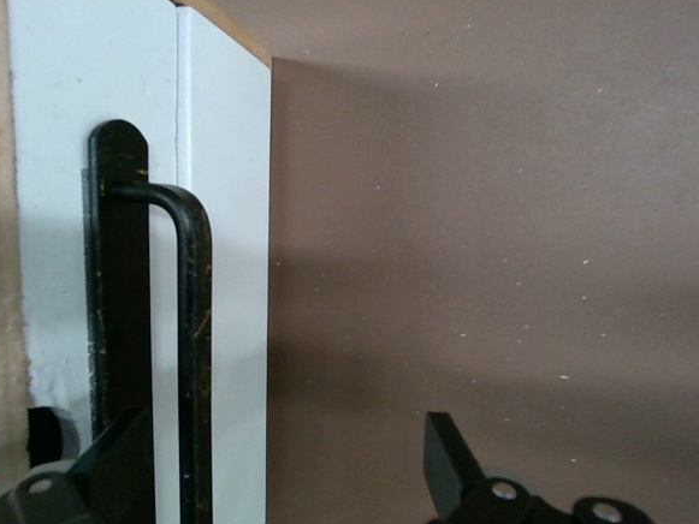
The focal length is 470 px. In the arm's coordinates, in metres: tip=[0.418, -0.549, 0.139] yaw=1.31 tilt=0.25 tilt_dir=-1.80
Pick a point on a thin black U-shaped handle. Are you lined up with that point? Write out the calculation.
Thin black U-shaped handle: at (117, 184)
Going straight down, the gripper lands at: (358, 333)
Offset right in the picture ~ -0.052 m
Offset up in the picture ~ 0.090 m
Picture right, in the arm's axes = (cos(yaw), sin(yaw)) = (cos(1.31), sin(1.31)) = (0.258, 0.966)
Picture up, in the arm's axes = (-sin(yaw), cos(yaw)) = (-0.966, 0.258)
Move = offset right * picture right + offset up * picture up = -0.052 * (0.258, 0.966) + 0.090 * (-0.966, 0.258) = (-0.100, -0.027) m
Target = tip + move = (0.418, -0.549) + (-0.100, -0.027) = (0.318, -0.576) m
Distance to move = sqrt((-0.100)**2 + (-0.027)**2) = 0.104 m
Lined up (within 0.02 m)? 0.104 >= 0.02, so no
